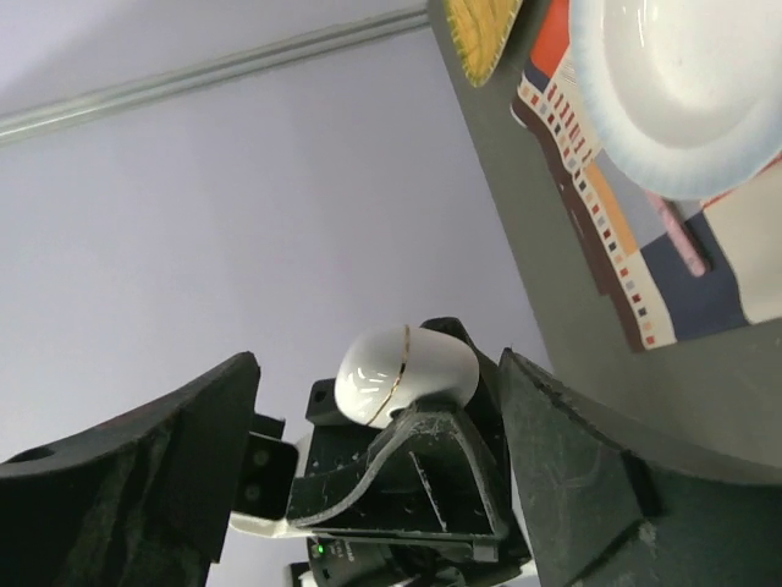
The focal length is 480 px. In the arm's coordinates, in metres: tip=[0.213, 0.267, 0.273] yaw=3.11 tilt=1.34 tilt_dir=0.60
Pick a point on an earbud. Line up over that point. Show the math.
Earbud: at (392, 367)
Spot straight below the gripper: (384, 360)
Gap right in the image ~ 0.003 m
Gap up in the image ~ -0.001 m
Image right, in the arm's axes = (cos(yaw), sin(yaw)) = (cos(3.11), sin(3.11)) = (-1.000, 0.032)
Image up, in the arm's axes = (-sin(yaw), cos(yaw)) = (-0.032, -1.000)
Move = gap right * image right + gap up * image up = 0.003 * (-1.000, 0.032) + (-0.001) * (-0.032, -1.000) = (-0.003, 0.001) m
Goal = tip + move = (0.213, 0.267) + (-0.003, 0.001) = (0.210, 0.268) m
Distance to move = sqrt((-0.003)**2 + 0.001**2) = 0.003 m
Lined up already (within 0.02 m)? 0.003 < 0.02, so yes
